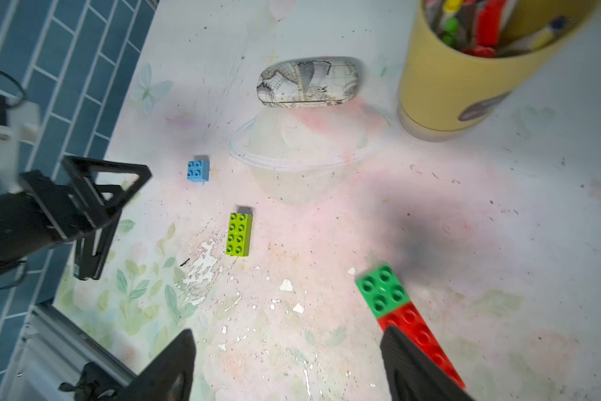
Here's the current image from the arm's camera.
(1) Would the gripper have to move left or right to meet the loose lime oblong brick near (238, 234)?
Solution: Left.
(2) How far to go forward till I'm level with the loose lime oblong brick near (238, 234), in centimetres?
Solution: ~24.4 centimetres.
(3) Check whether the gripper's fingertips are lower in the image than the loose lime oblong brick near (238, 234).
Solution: Yes.
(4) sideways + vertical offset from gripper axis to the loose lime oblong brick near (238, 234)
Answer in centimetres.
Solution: 7.5 centimetres left and 11.2 centimetres down.
